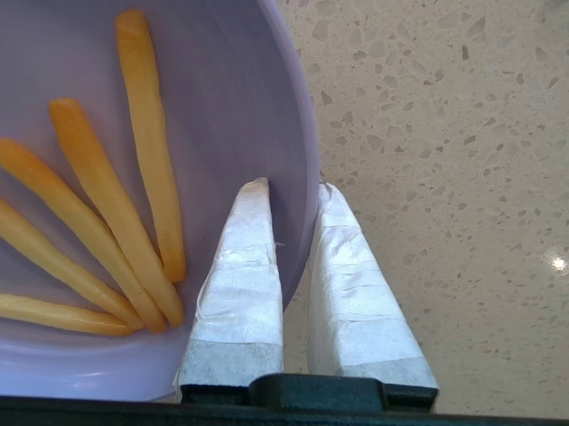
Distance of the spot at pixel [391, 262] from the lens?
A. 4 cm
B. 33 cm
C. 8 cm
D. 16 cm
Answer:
D
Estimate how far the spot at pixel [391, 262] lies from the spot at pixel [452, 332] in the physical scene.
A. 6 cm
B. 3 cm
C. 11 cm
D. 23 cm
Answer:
A
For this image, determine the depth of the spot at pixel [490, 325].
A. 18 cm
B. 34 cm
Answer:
A
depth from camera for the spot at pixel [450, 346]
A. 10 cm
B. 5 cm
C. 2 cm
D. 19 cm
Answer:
D
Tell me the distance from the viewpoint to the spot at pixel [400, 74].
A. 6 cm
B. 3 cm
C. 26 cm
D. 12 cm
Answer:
D
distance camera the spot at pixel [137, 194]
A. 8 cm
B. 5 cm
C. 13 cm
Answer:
C
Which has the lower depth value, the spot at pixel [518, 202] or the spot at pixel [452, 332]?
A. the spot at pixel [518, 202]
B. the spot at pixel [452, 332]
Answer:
A
